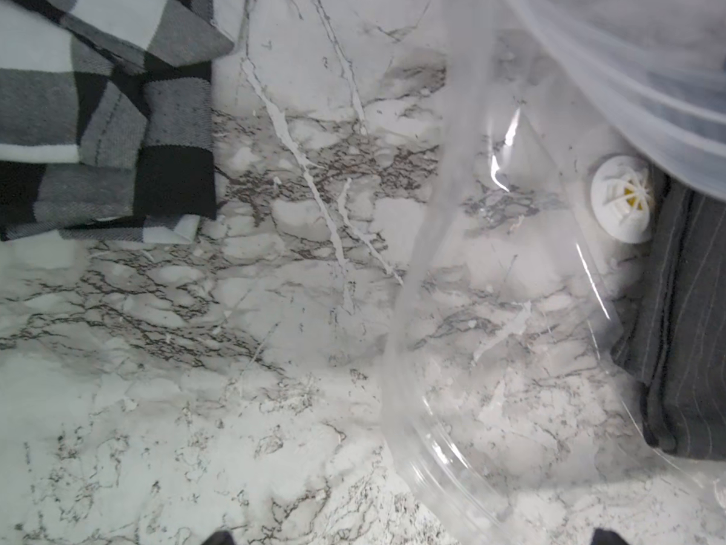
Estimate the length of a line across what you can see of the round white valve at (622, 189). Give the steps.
True size ≈ 5.5 cm
Edge pixels: (615, 239), (628, 155)
Size in the image = √((628 − 615)² + (239 − 155)²) = 85 px
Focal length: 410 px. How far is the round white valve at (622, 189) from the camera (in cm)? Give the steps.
Depth = focal length × true size / size in the image = 410 × 5.5 / 85 = 26.5 cm
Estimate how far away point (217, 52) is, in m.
0.229
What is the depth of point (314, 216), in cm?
23.3
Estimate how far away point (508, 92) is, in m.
0.260
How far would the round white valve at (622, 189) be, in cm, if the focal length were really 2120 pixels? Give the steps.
Depth = focal length × true size / size in the image = 2120 × 5.5 / 85 = 137.2 cm
